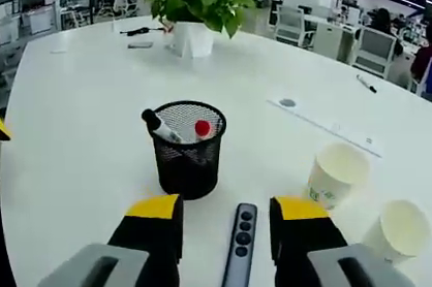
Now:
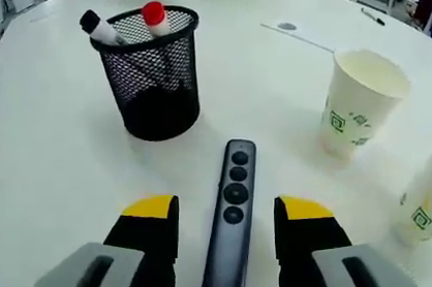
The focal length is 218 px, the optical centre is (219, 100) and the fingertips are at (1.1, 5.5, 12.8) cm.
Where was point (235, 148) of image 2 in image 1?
[242, 209]
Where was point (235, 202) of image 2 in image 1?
[243, 243]
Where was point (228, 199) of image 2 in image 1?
[238, 242]
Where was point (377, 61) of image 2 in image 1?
[347, 154]
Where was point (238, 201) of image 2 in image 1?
[244, 243]
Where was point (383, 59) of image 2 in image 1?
[353, 150]
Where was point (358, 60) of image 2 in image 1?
[331, 155]
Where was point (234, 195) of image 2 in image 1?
[242, 239]
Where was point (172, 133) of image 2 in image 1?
[196, 195]
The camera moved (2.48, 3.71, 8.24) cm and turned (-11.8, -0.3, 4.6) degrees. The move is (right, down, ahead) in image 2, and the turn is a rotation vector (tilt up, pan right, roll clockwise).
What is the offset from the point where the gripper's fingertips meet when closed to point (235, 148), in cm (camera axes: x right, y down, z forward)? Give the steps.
Same point in image 1: (242, 209)
Lens distortion: too large to triangulate
Estimated depth ≈ 17.0 cm
Right of the camera = (x - centre x) × depth / focal length = (235 - 219) × 17.0 / 218 = 1.2 cm
Down from the camera = (y - centre y) × depth / focal length = (148 - 100) × 17.0 / 218 = 3.7 cm
From the fingertips = (right, down, depth) - fingertips = (1.2, 3.7, 17.0) - (1.1, 5.5, 12.8) = (0.1, -1.8, 4.2) cm
Between the fingers? no
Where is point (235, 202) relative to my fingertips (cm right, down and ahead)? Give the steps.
Same point in image 1: (243, 243)
Lens distortion: too large to triangulate
Estimated depth ≈ 13.5 cm
Right of the camera ≈ 1.1 cm
Down from the camera ≈ 6.8 cm
From the fingertips = (right, down, depth) - fingertips = (1.1, 6.8, 13.5) - (1.1, 5.5, 12.8) = (0.0, 1.3, 0.7) cm
Between the fingers? maybe
